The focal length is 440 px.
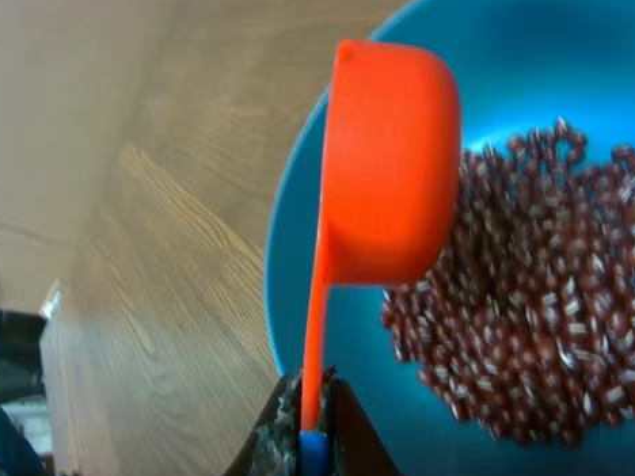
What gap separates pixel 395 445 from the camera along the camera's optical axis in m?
0.144

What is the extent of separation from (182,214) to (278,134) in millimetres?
178

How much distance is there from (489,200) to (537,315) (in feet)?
0.174

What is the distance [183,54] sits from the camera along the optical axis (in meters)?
0.690

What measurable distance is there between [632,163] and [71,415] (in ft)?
2.310

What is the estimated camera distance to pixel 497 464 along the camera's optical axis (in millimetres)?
138

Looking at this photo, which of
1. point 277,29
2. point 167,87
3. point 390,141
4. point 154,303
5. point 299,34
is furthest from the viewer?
point 167,87

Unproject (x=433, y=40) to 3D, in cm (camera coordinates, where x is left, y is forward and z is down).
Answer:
(-4.5, 16.8, -7.6)

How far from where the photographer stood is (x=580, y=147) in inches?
6.48

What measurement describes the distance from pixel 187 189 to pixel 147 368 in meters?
0.208

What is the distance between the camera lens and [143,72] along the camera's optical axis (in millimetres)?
787

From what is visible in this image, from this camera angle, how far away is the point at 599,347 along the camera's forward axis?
133mm

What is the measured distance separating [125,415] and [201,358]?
161mm

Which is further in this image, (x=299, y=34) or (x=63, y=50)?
(x=63, y=50)

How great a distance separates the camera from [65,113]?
0.752 meters

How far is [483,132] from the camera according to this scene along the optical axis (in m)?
0.194

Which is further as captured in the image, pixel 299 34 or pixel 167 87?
pixel 167 87

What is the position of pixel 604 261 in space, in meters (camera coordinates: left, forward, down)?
(-0.094, 0.142, 0.008)

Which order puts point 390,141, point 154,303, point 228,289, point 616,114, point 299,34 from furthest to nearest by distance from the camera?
1. point 154,303
2. point 299,34
3. point 228,289
4. point 616,114
5. point 390,141

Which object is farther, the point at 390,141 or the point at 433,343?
the point at 433,343

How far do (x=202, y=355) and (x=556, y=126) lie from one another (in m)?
0.340

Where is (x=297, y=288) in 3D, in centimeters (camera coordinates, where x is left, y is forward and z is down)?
(0.8, 18.6, 2.1)

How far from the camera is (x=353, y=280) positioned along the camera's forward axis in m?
0.105
